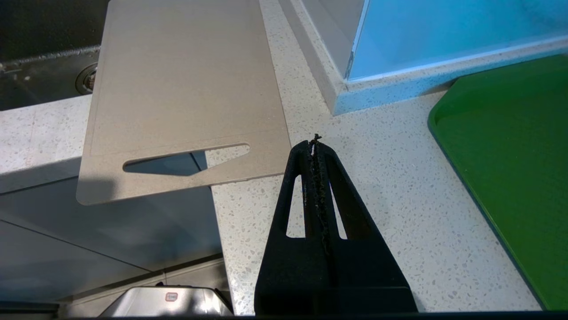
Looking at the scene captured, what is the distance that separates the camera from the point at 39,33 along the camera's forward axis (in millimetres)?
666

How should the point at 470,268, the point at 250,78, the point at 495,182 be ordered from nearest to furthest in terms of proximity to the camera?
the point at 470,268
the point at 495,182
the point at 250,78

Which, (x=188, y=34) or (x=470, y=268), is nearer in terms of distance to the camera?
(x=470, y=268)

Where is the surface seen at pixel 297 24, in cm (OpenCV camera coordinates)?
(1.9, -20.5, 43.2)

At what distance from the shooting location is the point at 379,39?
30.6 cm

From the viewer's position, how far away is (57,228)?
0.512m

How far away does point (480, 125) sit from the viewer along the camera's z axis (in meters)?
0.379

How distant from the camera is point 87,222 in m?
0.522

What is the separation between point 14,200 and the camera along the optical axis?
0.401 meters

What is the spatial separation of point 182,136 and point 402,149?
0.275 metres

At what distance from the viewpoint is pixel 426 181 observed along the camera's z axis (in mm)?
337

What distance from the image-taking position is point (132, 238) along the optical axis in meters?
0.647

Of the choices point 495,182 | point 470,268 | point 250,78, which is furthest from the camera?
point 250,78

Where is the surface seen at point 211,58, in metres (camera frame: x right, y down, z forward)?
(-0.108, -0.150, 0.425)

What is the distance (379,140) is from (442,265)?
156mm

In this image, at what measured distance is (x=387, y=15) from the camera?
282 millimetres

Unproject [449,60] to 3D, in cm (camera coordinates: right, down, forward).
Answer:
(21.4, -13.0, 37.0)

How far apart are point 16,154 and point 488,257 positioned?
1.816ft

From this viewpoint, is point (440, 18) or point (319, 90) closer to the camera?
point (440, 18)

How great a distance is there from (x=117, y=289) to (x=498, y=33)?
123.7 cm

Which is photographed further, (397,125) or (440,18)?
(397,125)

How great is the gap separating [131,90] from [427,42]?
0.385 meters

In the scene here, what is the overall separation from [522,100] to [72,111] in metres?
0.620
